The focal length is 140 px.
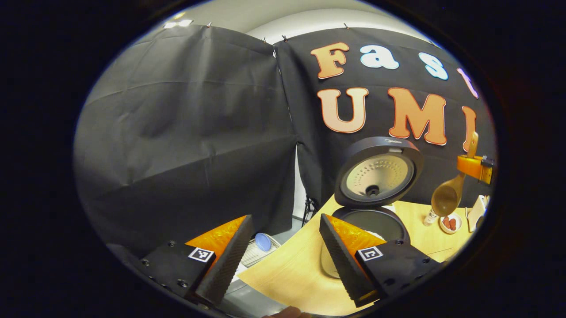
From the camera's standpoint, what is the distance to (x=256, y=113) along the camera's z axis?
2.531ft

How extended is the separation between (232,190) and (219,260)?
644mm

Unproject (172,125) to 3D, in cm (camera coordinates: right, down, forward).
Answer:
(-43.0, -15.9, 40.3)

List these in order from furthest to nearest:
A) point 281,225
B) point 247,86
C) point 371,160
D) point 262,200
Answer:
1. point 281,225
2. point 262,200
3. point 247,86
4. point 371,160

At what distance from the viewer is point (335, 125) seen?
2.767 feet

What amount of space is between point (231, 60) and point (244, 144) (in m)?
0.595

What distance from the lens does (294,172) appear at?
3.881 ft

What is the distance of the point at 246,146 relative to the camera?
708mm

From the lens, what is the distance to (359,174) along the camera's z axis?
1.058 feet

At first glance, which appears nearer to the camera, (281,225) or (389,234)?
(389,234)

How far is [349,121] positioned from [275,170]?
1.960ft

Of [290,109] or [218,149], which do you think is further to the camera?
[290,109]

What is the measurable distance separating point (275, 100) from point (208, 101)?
0.514 metres

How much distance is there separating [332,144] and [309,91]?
476 millimetres

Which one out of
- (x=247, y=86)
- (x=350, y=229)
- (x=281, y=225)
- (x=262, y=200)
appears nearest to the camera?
(x=350, y=229)

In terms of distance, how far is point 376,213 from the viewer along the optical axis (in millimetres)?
347

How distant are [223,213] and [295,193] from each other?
31.10 inches

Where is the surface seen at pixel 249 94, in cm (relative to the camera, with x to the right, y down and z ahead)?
(-20.1, -44.4, 71.9)

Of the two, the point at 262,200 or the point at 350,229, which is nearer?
the point at 350,229

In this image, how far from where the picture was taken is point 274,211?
112.5 centimetres

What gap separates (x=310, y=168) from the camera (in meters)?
1.129

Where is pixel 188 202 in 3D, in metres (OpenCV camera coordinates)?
(-0.403, 0.195, 0.472)

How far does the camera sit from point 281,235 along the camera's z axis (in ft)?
4.403
